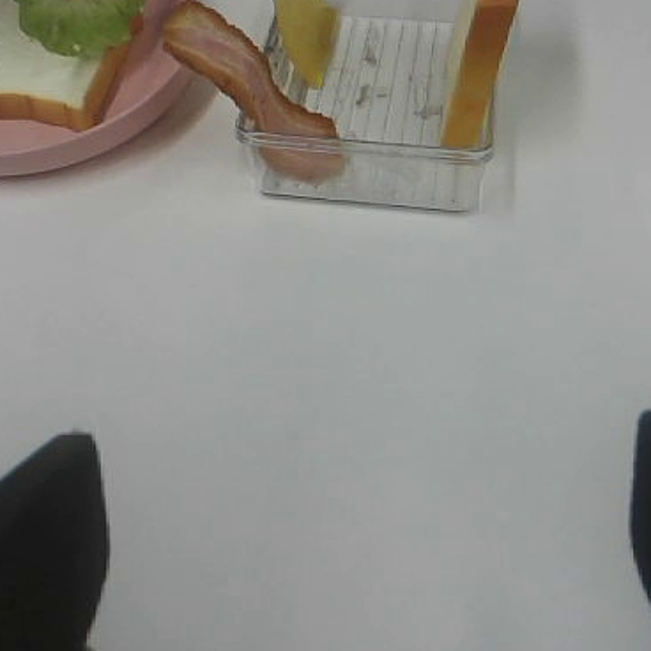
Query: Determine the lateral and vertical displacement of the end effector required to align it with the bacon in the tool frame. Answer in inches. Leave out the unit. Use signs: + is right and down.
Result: -2.8, -0.6
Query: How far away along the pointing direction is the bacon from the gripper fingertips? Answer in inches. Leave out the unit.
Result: 14.0
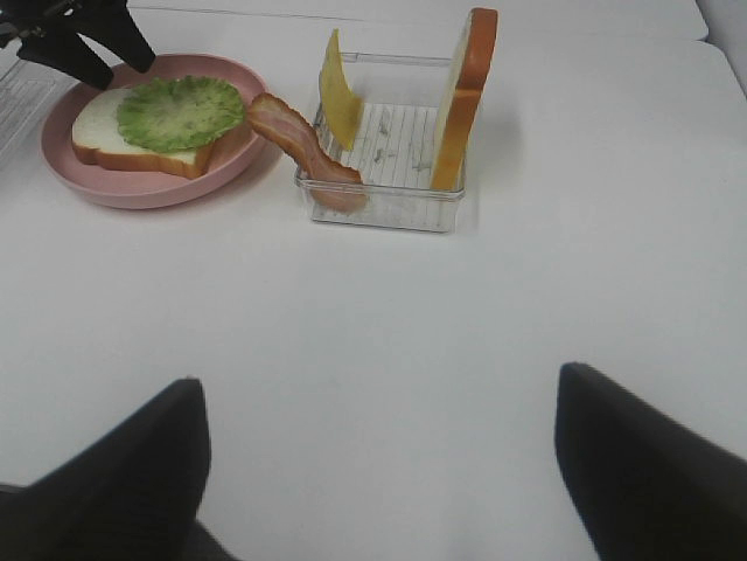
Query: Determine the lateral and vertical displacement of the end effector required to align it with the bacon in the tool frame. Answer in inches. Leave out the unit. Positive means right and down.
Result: -2.8, -0.6
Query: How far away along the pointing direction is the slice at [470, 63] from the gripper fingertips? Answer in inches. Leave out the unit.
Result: 13.6
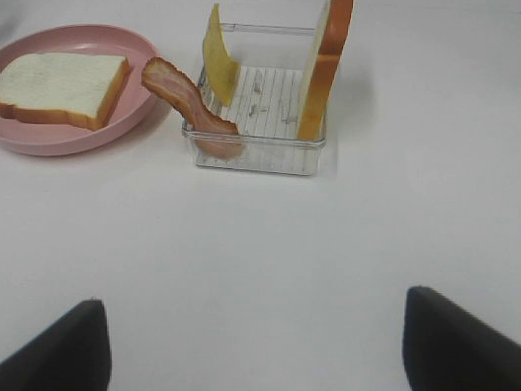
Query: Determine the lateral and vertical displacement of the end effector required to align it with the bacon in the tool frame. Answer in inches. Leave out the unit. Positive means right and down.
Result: -2.8, -0.6
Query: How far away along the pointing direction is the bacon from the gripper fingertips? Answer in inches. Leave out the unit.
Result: 14.0
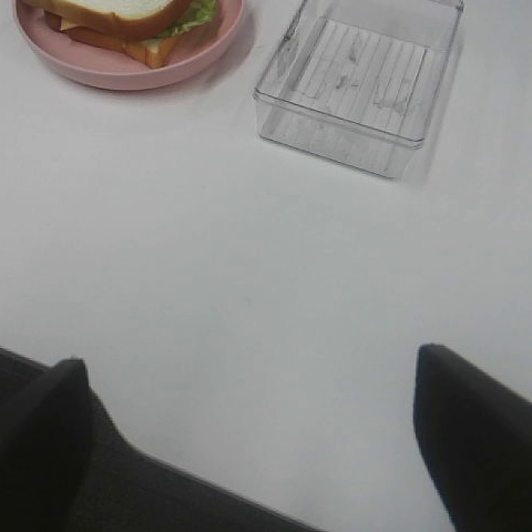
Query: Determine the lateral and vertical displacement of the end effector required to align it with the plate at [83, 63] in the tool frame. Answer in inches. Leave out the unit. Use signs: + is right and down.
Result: -5.2, -1.9
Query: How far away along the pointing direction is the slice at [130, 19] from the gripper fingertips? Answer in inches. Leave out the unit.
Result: 15.3
